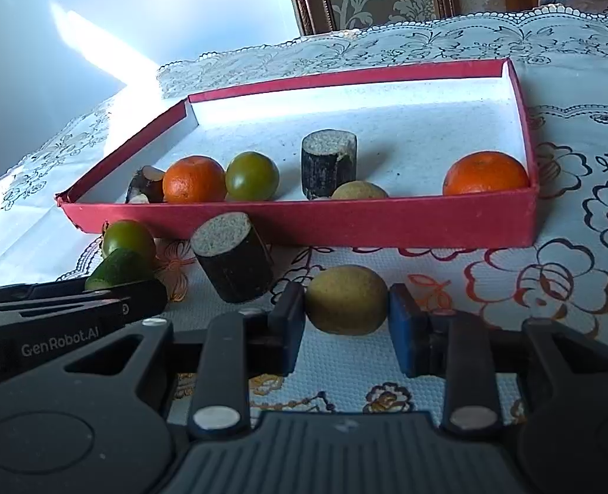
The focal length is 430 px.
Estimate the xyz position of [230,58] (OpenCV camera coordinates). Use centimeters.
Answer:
(-12.7, -30.9, 67.6)

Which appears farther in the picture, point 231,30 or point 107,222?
point 231,30

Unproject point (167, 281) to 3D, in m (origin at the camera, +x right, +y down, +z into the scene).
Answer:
(-0.079, 0.021, 0.246)

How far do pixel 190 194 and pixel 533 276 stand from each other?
201mm

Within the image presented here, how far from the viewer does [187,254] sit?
10.34 inches

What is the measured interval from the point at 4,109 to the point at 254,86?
783 millimetres

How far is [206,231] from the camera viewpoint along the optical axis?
8.46 inches

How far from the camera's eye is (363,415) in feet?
0.200

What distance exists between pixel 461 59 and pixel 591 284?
0.342 m

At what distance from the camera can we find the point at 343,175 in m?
0.250

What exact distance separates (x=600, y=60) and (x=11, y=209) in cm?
64.3

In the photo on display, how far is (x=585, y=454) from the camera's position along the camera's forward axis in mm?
45

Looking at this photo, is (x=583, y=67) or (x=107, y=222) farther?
(x=583, y=67)

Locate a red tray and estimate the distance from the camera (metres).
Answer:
(300, 218), 0.218 metres

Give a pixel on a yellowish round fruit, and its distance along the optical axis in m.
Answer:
(347, 299), 0.137 m

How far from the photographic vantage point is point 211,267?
204 millimetres

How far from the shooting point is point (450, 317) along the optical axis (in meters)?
0.096

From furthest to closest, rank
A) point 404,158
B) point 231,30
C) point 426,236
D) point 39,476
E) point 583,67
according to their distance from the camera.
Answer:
point 231,30, point 583,67, point 404,158, point 426,236, point 39,476

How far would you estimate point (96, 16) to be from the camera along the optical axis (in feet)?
2.557
